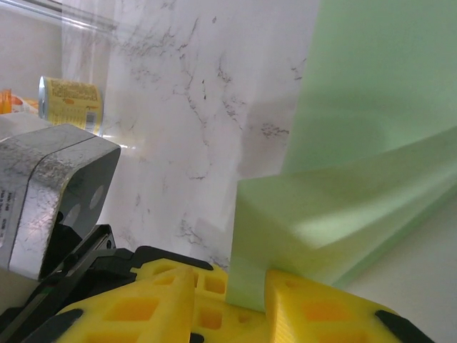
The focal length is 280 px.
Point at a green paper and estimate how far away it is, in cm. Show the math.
Position in the image: (311, 223)
Edges: (232, 250), (445, 197)
Span in the image = sqrt((445 - 232)^2 + (250 - 197)^2) = 219 px
Physical span ≈ 6.8 cm
Distance = focal length * physical span / span in the image = 280 * 6.8 / 219 = 8.7 cm
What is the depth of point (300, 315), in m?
0.062
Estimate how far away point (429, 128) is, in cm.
8.1
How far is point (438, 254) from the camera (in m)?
0.079
